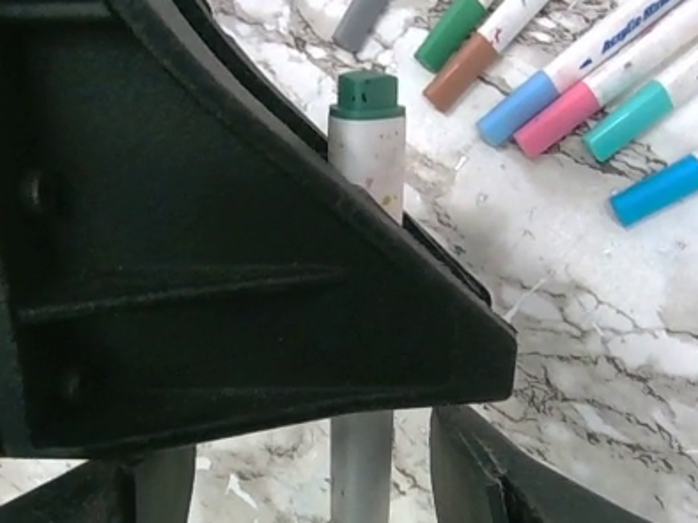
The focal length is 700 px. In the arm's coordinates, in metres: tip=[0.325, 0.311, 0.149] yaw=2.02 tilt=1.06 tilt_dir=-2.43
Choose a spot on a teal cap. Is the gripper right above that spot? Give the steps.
Teal cap: at (651, 103)
Going straight down, the gripper lands at: (313, 413)
Gap right in the picture ≈ 0.072 m
Gap up in the picture ≈ 0.105 m
Picture right, in the arm's axes = (cos(yaw), sin(yaw)) = (cos(2.02), sin(2.02)) = (-0.434, 0.901)
Picture up, in the arm's axes = (-sin(yaw), cos(yaw)) = (-0.901, -0.434)
Move = gap right · picture right + gap up · picture up = 0.072 · (-0.434, 0.901) + 0.105 · (-0.901, -0.434) = (-0.126, 0.019) m
Target = tip + move = (0.325, 0.311) + (-0.126, 0.019) = (0.199, 0.330) m
Length of the move = √((-0.126)² + 0.019²) = 0.127 m
Lined up (within 0.02 m)? 0.127 ≥ 0.02, so no
